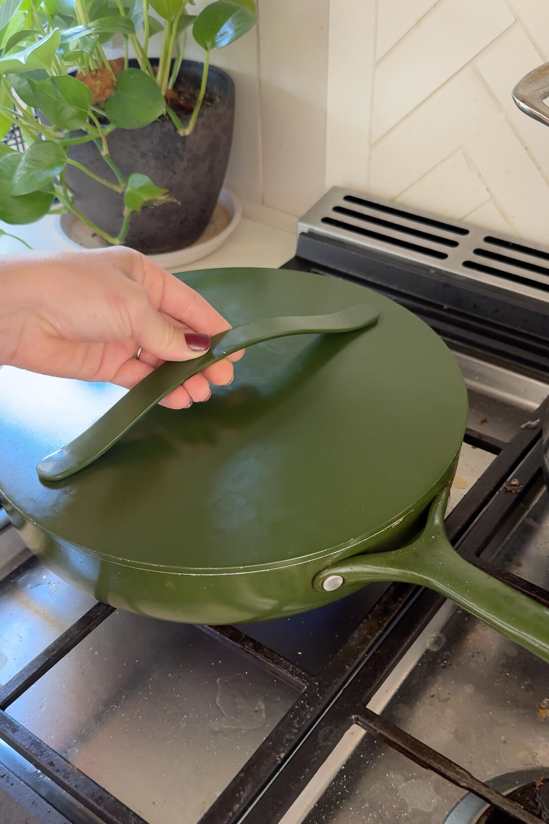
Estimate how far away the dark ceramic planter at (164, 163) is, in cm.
73.8
